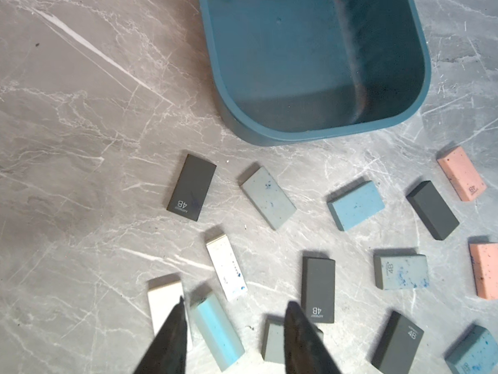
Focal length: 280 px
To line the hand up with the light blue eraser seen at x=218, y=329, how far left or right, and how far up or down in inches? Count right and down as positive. [-0.5, +4.0]
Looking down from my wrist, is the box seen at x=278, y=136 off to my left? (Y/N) N.
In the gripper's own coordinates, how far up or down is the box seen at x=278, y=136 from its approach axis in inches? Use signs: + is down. -0.8
